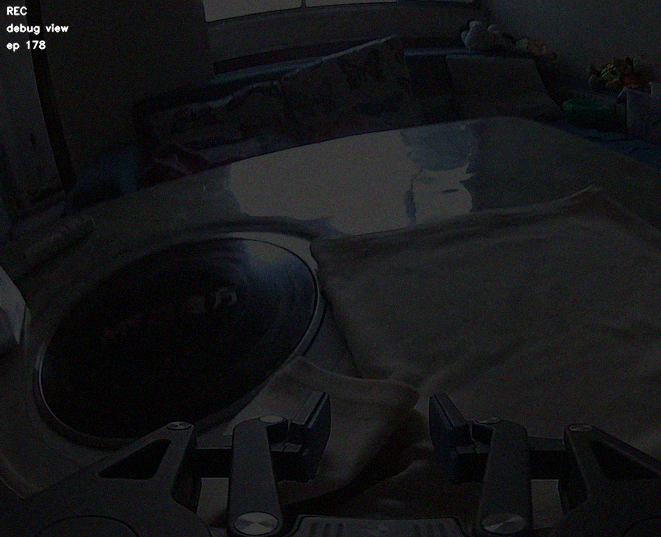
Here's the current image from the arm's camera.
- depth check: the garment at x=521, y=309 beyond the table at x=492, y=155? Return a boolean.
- False
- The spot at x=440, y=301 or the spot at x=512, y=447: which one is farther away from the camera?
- The spot at x=440, y=301.
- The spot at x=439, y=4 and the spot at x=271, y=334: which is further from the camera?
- The spot at x=439, y=4.
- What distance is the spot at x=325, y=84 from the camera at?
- Around 1.705 meters.
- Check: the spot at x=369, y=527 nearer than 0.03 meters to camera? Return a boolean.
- False
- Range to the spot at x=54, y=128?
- Around 1.529 meters.
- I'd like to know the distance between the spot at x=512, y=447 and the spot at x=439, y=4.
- Around 3.090 meters.
